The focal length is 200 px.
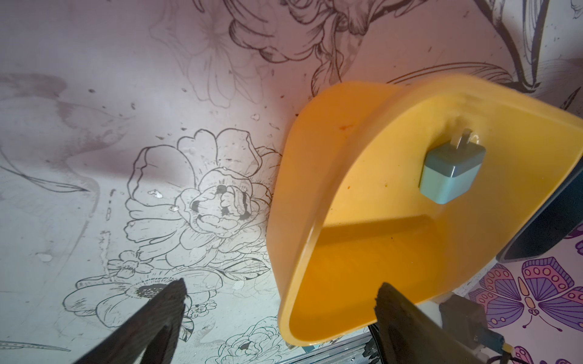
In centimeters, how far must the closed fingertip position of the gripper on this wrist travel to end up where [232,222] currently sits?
6.8

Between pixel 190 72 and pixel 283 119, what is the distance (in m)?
0.054

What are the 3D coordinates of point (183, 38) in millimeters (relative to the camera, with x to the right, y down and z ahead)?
(-43, -58, 90)

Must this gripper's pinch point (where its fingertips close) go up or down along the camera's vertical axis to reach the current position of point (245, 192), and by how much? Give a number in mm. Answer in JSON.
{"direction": "up", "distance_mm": 42}

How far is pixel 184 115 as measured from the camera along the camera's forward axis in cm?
10.5

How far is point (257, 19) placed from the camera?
9.7 cm

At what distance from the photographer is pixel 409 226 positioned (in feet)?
0.788

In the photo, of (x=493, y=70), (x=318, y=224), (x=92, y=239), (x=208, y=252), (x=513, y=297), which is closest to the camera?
(x=318, y=224)

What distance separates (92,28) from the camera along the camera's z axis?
0.259 ft

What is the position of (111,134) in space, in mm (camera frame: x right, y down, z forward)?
(-81, -20, 97)

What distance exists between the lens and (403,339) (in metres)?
0.076

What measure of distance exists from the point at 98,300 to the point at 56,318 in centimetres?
2.5

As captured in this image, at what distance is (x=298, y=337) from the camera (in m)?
0.127

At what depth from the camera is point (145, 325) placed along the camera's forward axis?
2.73 inches

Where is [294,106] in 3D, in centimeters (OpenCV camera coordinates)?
(0.7, -4.1, 12.4)

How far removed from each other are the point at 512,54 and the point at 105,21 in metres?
0.282

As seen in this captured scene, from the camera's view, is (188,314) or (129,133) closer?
(129,133)

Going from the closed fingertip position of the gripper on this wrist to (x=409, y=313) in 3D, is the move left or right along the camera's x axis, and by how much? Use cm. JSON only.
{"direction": "right", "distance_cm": 4.4}

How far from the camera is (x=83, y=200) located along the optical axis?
0.106 m

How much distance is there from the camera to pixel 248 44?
0.100 meters

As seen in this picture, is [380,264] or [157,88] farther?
[380,264]

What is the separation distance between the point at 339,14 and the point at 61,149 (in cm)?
14.9

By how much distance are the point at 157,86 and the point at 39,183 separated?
70mm

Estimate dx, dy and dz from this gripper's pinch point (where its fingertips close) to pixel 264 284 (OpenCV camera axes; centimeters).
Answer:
(-1.8, 4.5, 10.4)

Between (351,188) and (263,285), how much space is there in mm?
121

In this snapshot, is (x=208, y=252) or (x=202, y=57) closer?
(x=202, y=57)

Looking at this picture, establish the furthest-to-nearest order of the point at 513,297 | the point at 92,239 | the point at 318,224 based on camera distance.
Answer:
the point at 513,297, the point at 92,239, the point at 318,224
